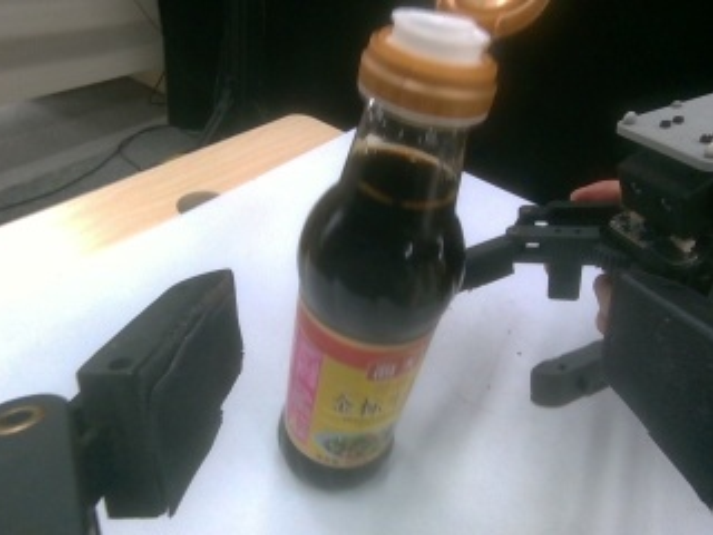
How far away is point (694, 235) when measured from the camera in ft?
0.69

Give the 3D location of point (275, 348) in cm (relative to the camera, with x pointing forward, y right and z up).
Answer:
(33.9, -5.6, -5.7)

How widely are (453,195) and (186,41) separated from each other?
147.0 centimetres

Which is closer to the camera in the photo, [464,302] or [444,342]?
[444,342]

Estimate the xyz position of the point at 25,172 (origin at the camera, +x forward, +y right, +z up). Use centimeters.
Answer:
(147.8, -99.1, 28.4)

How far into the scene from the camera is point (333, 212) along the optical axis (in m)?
0.17

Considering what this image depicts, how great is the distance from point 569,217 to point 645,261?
0.05 meters

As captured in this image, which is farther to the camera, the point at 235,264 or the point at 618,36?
the point at 618,36

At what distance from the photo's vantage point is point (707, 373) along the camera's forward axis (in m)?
0.07

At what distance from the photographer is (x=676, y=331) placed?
0.07m

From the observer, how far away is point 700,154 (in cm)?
18.7

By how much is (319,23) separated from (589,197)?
1002 mm

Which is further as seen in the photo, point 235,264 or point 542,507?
point 235,264

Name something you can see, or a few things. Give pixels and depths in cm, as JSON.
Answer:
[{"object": "bottle", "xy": [375, 290], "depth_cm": 16.7}]

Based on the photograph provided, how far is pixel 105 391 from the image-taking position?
0.212 feet

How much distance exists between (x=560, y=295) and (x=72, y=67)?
5.256ft

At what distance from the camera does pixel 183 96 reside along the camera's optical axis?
1556 mm

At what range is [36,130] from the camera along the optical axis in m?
1.65
